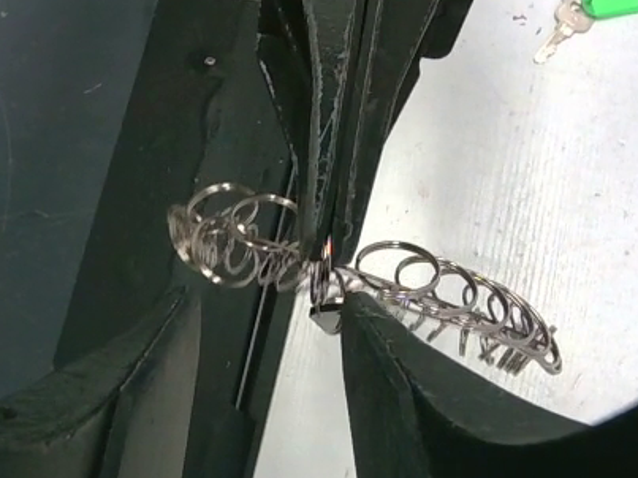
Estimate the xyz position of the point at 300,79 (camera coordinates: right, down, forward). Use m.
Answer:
(-0.005, -0.045, 0.175)

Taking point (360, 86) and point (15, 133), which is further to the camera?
point (15, 133)

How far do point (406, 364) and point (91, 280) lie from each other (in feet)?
1.25

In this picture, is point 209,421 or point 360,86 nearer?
point 360,86

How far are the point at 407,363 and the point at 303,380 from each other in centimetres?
31.2

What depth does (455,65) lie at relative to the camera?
1.411 ft

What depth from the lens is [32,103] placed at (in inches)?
18.63

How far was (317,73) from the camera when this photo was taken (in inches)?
5.40

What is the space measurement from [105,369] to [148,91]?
40.2cm

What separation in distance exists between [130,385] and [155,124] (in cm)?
39.3

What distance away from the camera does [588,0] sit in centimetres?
42.1

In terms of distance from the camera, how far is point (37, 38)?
1.593 feet

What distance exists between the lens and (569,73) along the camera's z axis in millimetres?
418

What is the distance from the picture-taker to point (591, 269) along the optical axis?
390mm

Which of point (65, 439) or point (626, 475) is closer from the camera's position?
point (626, 475)

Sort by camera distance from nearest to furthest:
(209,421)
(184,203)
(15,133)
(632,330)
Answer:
(632,330) → (209,421) → (184,203) → (15,133)

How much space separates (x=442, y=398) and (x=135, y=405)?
4.1 cm

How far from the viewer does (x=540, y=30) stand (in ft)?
1.40

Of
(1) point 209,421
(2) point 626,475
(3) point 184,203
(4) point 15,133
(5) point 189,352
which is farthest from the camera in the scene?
(4) point 15,133

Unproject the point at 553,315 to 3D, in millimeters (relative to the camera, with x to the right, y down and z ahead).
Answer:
(142, 47, 388)

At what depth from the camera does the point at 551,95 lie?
416mm

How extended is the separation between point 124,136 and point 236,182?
9.6 centimetres

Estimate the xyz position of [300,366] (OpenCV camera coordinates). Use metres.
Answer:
(-0.013, 0.082, 0.404)
